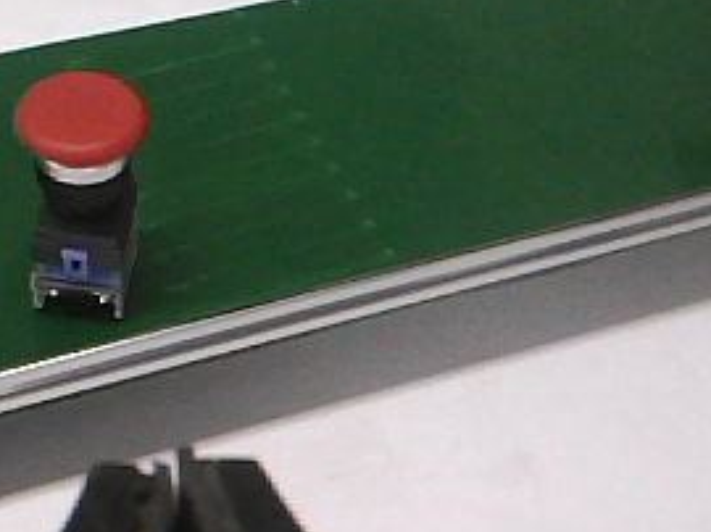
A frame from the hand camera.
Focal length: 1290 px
> Need depth of the spot at pixel 346,333 from the camera. I need it in centimeters. Roughly is fine.
The camera sees the spot at pixel 346,333 at a depth of 51 centimetres.
> If I drew a straight line from the spot at pixel 596,225 to the spot at pixel 306,246, how long would it be, in centimeters? Roughly is fine.
The estimated distance from the spot at pixel 306,246 to the spot at pixel 596,225 is 10 centimetres.
> Report the point-to-point distance between the spot at pixel 346,333 and the spot at pixel 562,264. I need it in centimeters. Roughly is fine.
The 3D distance between the spot at pixel 346,333 and the spot at pixel 562,264 comes to 9 centimetres.
> Length of the straight line joining the spot at pixel 122,422 and the spot at pixel 219,217, in centimeters? Roughly is fine.
distance from the spot at pixel 122,422 to the spot at pixel 219,217 is roughly 9 centimetres
> Please tell me the depth of the spot at pixel 306,246 as seen from the camera. I need it in centimeters. Roughly is fine.
From the viewpoint of this photo, the spot at pixel 306,246 is 44 centimetres away.
> How far off is the spot at pixel 122,422 from whoever took this picture, in centimeters? Roughly is fine.
Looking through the camera, the spot at pixel 122,422 is about 47 centimetres away.
